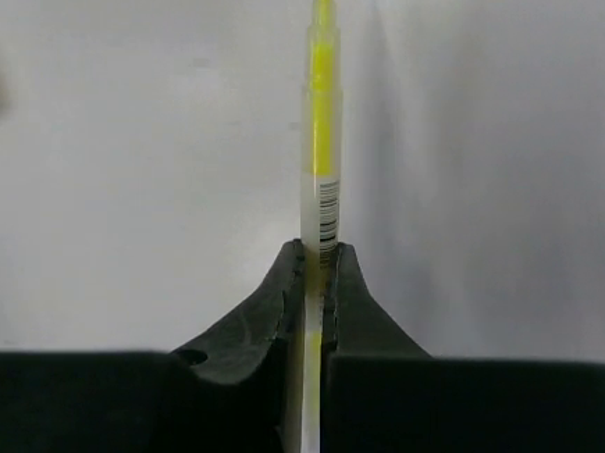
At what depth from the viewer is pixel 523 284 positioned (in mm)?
184

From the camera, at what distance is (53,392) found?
0.112ft

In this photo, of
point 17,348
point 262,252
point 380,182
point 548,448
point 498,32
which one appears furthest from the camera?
point 17,348

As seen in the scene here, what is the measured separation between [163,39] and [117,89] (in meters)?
0.027

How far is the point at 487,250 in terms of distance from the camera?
183mm

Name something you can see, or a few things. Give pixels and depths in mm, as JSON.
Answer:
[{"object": "thin yellow-green stick", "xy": [324, 92], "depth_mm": 122}]

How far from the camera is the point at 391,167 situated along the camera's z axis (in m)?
0.181

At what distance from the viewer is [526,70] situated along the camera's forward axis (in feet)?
0.517

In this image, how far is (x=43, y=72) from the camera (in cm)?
20.4

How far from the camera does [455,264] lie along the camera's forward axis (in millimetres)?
189

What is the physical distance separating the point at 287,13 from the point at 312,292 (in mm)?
102

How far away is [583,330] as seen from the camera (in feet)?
0.606

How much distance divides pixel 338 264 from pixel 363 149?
7.0cm

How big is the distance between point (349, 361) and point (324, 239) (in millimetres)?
104

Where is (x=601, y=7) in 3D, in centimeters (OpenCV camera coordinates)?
(8.6, -6.3, 14.5)

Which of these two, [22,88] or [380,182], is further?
[22,88]

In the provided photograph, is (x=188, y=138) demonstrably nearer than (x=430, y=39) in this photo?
No

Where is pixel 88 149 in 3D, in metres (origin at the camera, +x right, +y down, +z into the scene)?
(-0.081, -0.030, 0.211)
